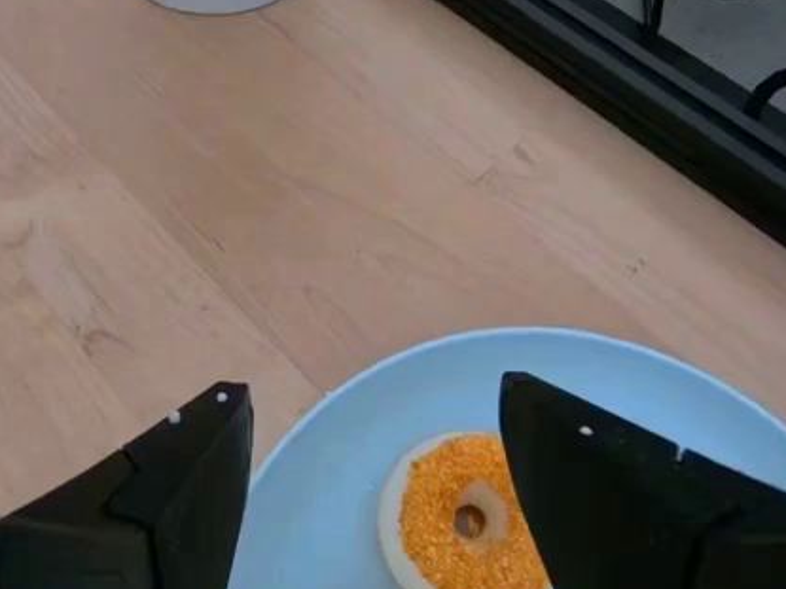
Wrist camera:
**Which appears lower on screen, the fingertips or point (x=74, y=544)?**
point (x=74, y=544)

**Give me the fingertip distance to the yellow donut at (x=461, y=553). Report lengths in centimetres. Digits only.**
6.7

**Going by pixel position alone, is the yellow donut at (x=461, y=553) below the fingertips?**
yes

